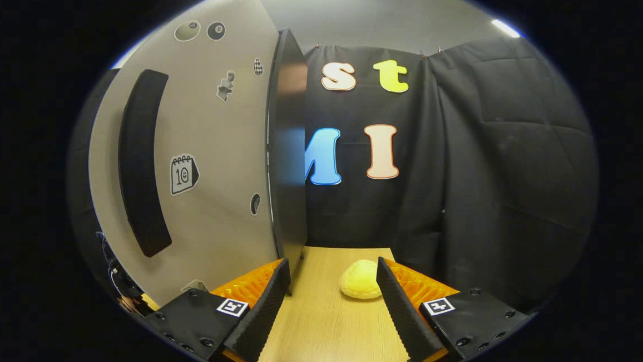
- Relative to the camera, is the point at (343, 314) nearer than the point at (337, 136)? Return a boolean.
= true
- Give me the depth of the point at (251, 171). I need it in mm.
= 305
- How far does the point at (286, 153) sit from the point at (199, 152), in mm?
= 289
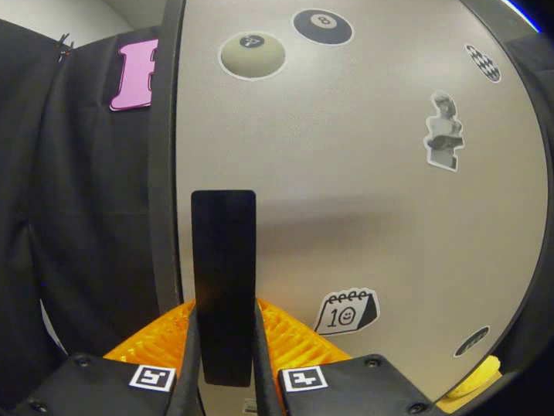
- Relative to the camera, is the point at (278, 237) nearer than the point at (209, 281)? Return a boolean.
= false
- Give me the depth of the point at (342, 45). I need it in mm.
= 132
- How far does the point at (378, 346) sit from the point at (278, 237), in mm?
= 131
